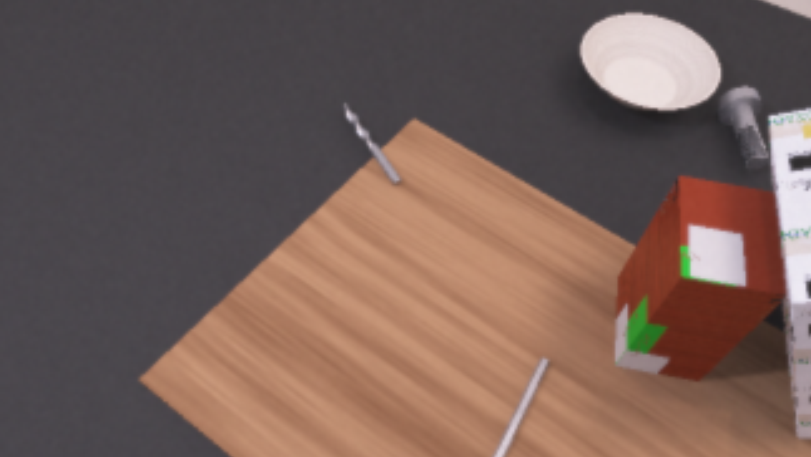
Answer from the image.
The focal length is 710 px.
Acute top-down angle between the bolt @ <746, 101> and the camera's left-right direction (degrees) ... 89°
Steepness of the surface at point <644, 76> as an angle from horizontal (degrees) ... 0°
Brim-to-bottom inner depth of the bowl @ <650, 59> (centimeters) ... 1.8 centimeters
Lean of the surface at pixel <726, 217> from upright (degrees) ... 90°
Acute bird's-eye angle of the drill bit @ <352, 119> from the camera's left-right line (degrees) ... 61°
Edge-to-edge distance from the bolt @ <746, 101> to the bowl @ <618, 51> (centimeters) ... 0.8 centimeters
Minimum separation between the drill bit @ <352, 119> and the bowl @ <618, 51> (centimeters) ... 12.7 centimeters
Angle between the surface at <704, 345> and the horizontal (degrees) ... 90°
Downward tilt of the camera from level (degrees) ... 53°
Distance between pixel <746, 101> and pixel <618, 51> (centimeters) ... 8.1 centimeters
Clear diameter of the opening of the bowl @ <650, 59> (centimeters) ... 7.7 centimeters
